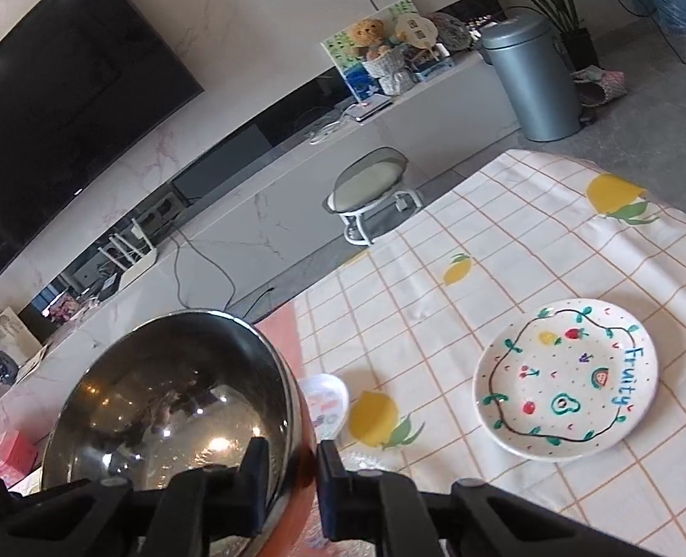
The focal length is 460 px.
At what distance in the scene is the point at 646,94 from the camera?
130.5cm

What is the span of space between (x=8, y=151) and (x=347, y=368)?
5.451ft

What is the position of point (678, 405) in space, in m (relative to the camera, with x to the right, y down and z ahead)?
(0.230, 0.074, 0.245)

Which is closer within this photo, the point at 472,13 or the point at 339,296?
the point at 339,296

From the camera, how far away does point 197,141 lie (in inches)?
64.27

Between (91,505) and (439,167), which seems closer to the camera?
(91,505)

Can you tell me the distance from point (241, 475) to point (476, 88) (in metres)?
1.615

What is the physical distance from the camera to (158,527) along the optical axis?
0.064m

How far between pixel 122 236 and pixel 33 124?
1.917ft

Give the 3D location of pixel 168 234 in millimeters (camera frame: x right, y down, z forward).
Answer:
(-662, -179, 1692)

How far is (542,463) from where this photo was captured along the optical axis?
274 mm

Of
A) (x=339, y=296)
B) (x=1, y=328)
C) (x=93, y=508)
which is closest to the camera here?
(x=93, y=508)

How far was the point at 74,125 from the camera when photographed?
4.623ft

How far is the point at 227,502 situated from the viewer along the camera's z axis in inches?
3.26

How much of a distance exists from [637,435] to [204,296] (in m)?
1.558

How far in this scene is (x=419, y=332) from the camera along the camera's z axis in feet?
1.449

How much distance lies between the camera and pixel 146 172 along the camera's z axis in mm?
1638

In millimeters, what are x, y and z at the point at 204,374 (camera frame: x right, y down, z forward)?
(-56, 39, 181)

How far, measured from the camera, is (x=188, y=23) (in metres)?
1.414

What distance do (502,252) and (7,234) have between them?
1.837 m

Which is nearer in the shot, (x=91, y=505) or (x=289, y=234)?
(x=91, y=505)

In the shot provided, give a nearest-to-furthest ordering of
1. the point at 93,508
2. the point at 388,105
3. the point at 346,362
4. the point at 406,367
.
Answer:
the point at 93,508 < the point at 406,367 < the point at 346,362 < the point at 388,105

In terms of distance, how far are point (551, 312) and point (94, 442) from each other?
338 mm
